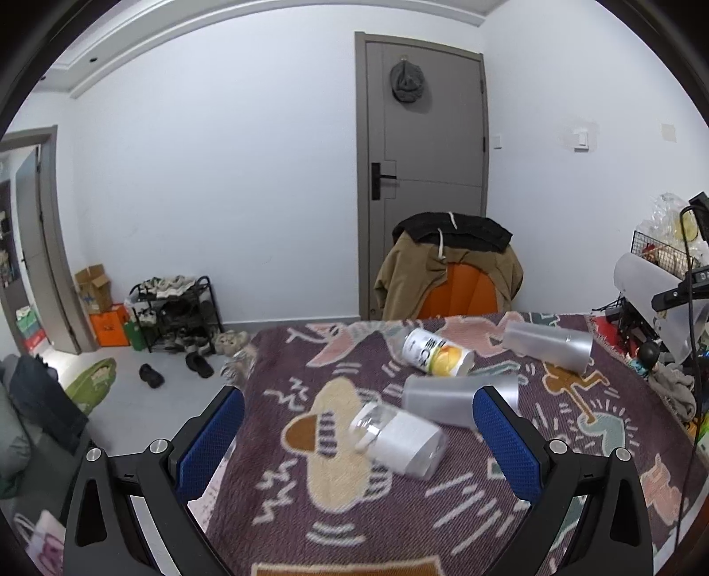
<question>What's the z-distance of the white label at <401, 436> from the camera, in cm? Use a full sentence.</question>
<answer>In this image, the depth of the white label at <401, 436> is roughly 26.6 centimeters.</answer>
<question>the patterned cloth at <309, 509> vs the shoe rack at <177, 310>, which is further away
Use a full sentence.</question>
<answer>Between the shoe rack at <177, 310> and the patterned cloth at <309, 509>, the one that lies farther from the camera is the shoe rack.</answer>
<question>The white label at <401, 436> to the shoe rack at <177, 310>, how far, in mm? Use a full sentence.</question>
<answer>Taking depth into account, the white label at <401, 436> and the shoe rack at <177, 310> are 1822 millimeters apart.</answer>
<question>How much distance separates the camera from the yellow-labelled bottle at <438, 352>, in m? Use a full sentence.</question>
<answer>Along the camera's viewing axis, the yellow-labelled bottle at <438, 352> is 0.406 meters out.</answer>
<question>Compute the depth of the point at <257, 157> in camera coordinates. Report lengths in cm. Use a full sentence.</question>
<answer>The distance between the lens and the point at <257, 157> is 138.3 centimeters.</answer>
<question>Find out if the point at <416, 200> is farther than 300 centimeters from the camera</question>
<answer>no</answer>
